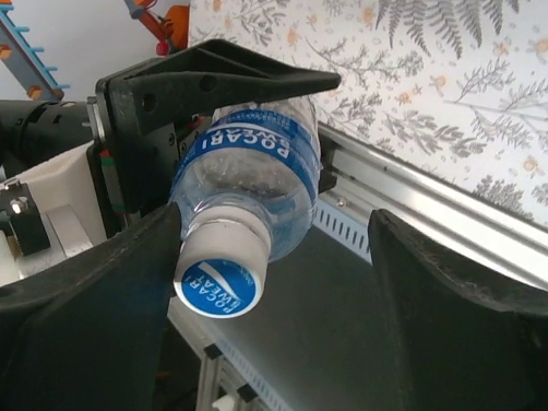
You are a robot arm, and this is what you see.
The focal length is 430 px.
would moving the bottle cap near (217, 284) left put more distance between it and the gripper? True or false?
true
As seen in the frame, should the bottle cap near (217, 284) be carried up or down to reach the blue-labelled bottle near (250, 173)?
up
Along the gripper's pointing axis, does a displacement of 0.032 metres bring the fingertips beyond the plane level with the blue-labelled bottle near (250, 173)? True or false?
true
